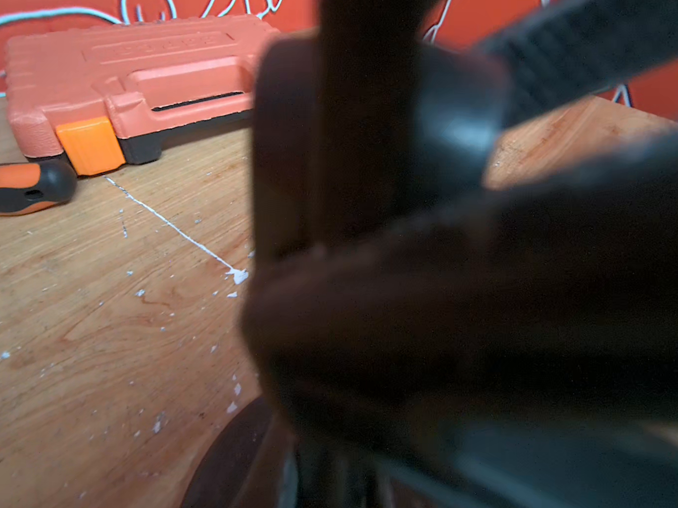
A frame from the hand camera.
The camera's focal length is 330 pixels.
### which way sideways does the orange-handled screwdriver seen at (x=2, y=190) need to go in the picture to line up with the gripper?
right

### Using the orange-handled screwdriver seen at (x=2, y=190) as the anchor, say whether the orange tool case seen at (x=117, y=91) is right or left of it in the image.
right

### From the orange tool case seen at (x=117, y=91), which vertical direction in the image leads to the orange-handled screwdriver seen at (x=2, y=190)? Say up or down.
down

